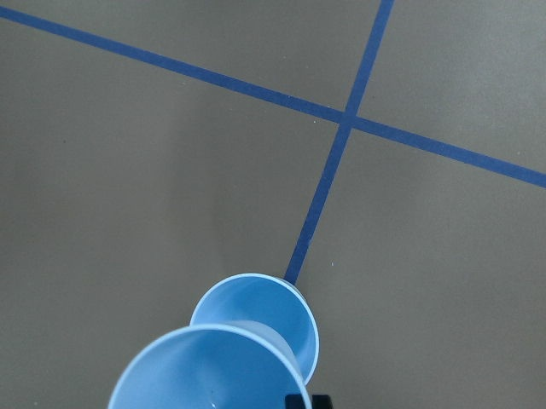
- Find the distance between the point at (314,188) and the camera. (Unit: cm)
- approx. 31.3 centimeters
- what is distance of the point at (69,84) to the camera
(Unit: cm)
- approx. 34.9 centimeters
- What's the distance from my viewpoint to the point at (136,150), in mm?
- approx. 335 millimeters
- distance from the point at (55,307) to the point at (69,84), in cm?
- approx. 19.5 centimeters
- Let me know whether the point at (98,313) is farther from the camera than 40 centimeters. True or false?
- false
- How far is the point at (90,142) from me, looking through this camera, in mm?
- approx. 342 millimeters
